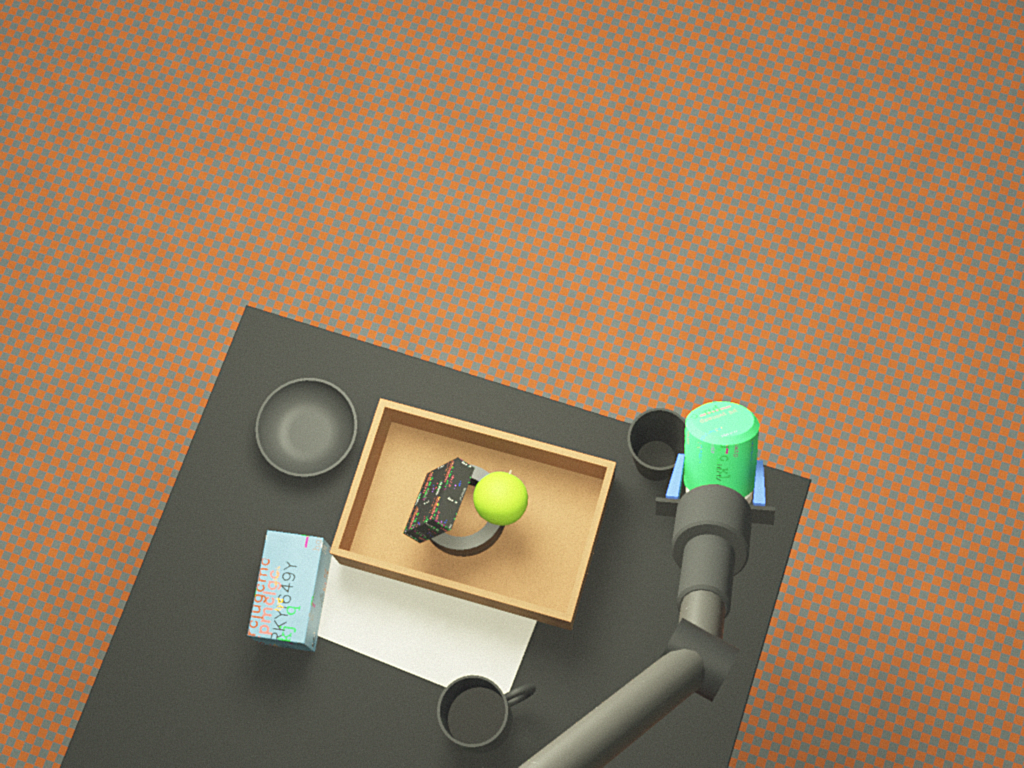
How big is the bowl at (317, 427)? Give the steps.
Physical span ≈ 12.6 cm
Edge pixels: (256, 427), (356, 427)
Apparent span = 356 − 256 = 100 px
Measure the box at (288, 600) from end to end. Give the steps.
Physical span ≈ 13.4 cm
Edge pixels: (280, 646), (300, 535)
Apparent span = √((300 − 280)² + (646 − 535)²) = 113 px
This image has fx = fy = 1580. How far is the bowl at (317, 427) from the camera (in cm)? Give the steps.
Depth = focal length × physical span / apparent span = 1580 × 12.6 / 100 = 199.1 cm
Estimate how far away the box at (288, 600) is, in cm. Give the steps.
Depth = focal length × physical span / apparent span = 1580 × 13.4 / 113 = 187.4 cm
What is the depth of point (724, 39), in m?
2.83
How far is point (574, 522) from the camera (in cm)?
196.6
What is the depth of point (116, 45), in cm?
288.6
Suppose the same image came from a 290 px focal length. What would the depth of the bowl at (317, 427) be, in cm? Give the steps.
Depth = focal length × physical span / apparent span = 290 × 12.6 / 100 = 36.5 cm
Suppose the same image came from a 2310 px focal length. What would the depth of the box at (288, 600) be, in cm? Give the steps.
Depth = focal length × physical span / apparent span = 2310 × 13.4 / 113 = 273.9 cm
